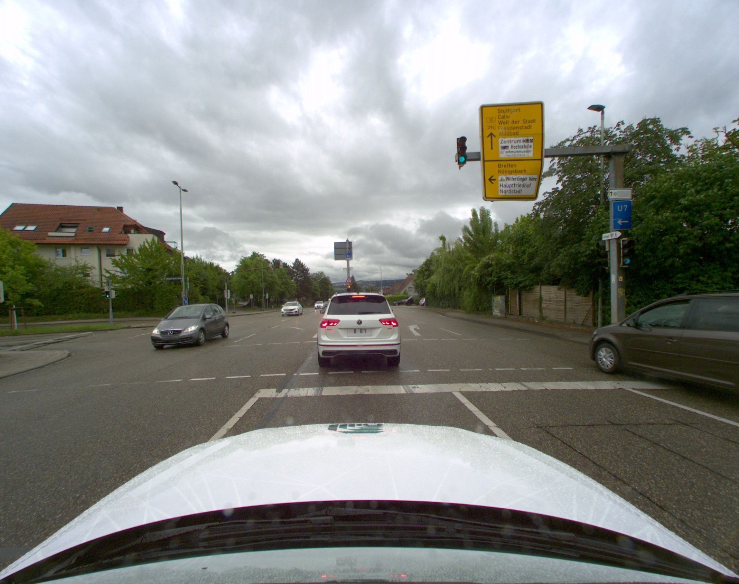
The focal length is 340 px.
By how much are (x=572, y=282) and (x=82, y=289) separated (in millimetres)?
44325

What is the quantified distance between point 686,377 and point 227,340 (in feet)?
45.1

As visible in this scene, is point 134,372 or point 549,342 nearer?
point 134,372

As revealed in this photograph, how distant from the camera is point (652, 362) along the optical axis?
5.97 m

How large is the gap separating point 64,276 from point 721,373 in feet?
152

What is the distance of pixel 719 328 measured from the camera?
5.03 metres

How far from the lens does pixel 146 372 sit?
24.5ft

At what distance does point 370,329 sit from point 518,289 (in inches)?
602

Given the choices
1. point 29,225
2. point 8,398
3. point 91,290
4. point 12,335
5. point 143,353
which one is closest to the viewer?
point 8,398

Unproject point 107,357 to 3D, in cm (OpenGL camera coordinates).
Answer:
(-872, -215, -1060)

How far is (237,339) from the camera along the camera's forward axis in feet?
45.0

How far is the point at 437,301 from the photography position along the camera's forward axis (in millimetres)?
44922

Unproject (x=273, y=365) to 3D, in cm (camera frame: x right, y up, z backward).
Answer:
(-226, -169, -766)

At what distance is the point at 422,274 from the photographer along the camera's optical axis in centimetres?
4965

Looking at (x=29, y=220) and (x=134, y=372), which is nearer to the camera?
(x=134, y=372)

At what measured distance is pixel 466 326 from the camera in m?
17.7

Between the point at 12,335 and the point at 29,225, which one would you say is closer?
the point at 12,335

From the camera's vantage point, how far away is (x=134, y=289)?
3273cm

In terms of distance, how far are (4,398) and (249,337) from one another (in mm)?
8652

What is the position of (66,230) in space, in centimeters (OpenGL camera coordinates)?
(-3824, 769, -4015)

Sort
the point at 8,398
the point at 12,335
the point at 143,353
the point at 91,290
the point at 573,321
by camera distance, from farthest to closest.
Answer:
the point at 91,290, the point at 12,335, the point at 573,321, the point at 143,353, the point at 8,398

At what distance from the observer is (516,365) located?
755 cm

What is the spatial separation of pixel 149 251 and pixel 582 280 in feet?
127
